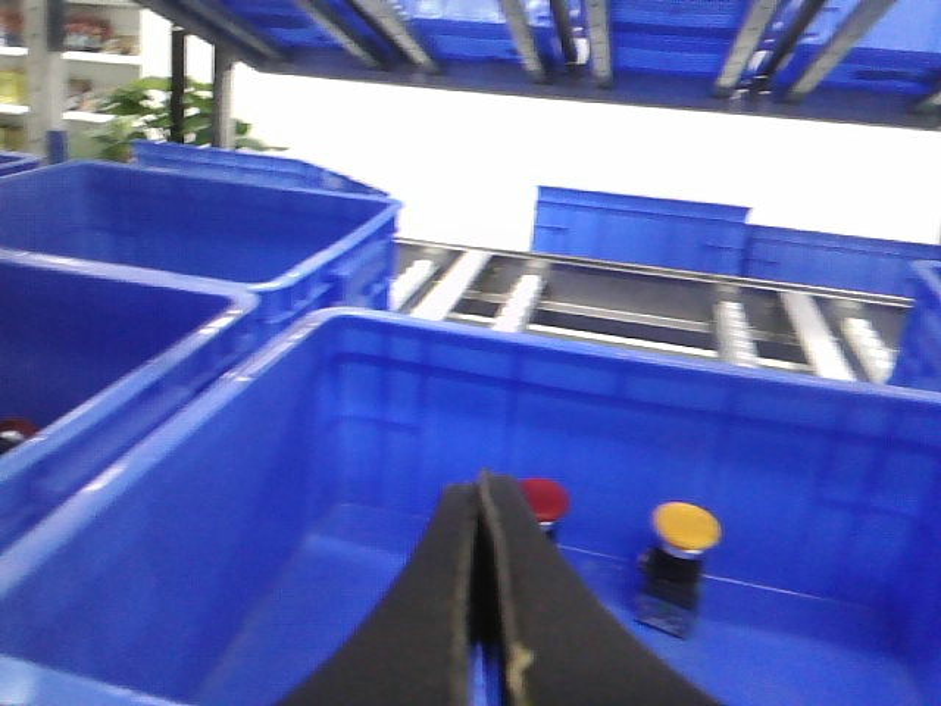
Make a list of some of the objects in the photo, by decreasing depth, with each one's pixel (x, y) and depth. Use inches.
blue plastic bin: [882, 266], 48.3 in
blue plastic bin: [662, 37], 46.1 in
blue plastic bin: [666, 233], 45.6 in
blue plastic bin: [900, 53], 42.7 in
metal shelf rack: [766, 309], 40.9 in
blue plastic bin: [212, 162], 33.6 in
blue plastic bin: [11, 163], 32.8 in
blue plastic bin: [300, 252], 32.4 in
blue plastic bin: [96, 356], 21.1 in
blue plastic bin: [230, 553], 15.4 in

